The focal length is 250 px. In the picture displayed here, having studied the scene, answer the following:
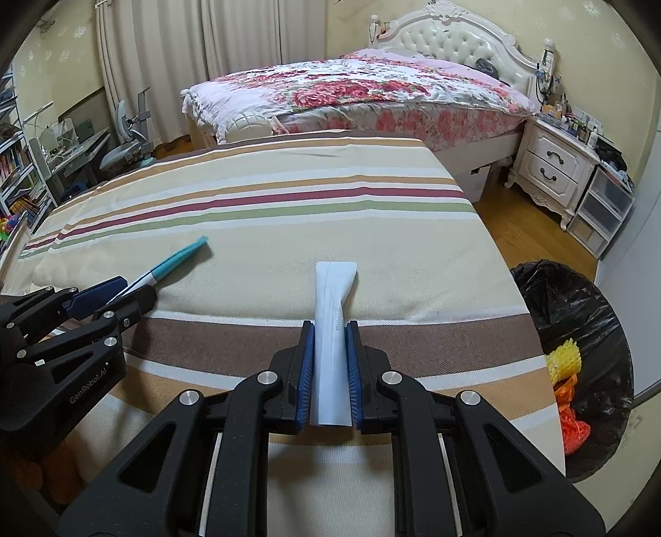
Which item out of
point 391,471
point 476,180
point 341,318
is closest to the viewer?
point 391,471

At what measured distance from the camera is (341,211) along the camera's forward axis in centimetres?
19.3

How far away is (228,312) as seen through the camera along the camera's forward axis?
139 millimetres

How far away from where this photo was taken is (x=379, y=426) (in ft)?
0.213

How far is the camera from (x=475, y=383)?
0.105 meters

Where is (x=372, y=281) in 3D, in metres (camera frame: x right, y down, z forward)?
(0.024, 0.009, 0.149)

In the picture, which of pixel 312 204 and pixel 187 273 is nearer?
pixel 187 273

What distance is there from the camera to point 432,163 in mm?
242

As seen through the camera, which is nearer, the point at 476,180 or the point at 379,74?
the point at 379,74

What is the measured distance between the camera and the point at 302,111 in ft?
1.585

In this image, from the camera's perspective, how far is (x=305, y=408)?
0.072 metres

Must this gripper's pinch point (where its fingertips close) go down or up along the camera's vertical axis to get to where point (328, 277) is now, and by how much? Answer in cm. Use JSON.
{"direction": "up", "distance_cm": 3.1}

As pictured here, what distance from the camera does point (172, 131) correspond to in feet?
6.716

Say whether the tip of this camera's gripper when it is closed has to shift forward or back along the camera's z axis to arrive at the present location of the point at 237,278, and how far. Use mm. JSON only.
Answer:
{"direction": "forward", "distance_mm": 27}

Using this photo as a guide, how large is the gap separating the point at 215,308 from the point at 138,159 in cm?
236.9

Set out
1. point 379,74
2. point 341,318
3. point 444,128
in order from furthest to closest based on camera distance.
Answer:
point 379,74
point 444,128
point 341,318

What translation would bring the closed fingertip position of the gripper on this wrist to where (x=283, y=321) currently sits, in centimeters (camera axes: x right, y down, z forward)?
(-2.7, -0.6, 0.6)

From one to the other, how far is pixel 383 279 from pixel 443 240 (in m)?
0.059

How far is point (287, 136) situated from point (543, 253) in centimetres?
138.3

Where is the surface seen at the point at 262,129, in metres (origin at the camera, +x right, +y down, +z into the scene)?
(-0.125, -0.250, 0.404)

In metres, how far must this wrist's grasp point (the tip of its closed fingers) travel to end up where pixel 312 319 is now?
0.015

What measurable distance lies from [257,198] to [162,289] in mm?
113

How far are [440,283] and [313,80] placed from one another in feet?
2.469

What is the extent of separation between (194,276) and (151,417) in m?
0.099

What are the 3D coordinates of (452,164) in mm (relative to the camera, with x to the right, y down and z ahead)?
(503, -427, 916)

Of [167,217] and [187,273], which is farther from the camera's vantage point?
[167,217]

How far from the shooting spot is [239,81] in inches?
32.96
